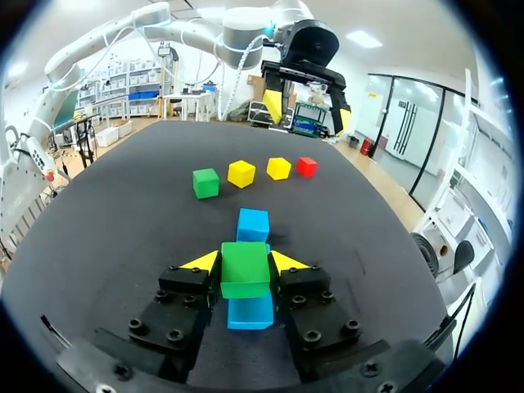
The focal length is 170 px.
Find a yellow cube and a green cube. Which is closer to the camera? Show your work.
Yellow cube: at (241, 173), depth ≈ 25.9 cm
Green cube: at (244, 259), depth ≈ 9.5 cm
Comparison: 9.5 < 25.9
Closer: green cube
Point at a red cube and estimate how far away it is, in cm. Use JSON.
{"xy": [306, 165], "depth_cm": 32.8}
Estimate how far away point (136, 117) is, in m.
3.475
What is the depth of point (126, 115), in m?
3.244
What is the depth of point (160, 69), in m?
2.905
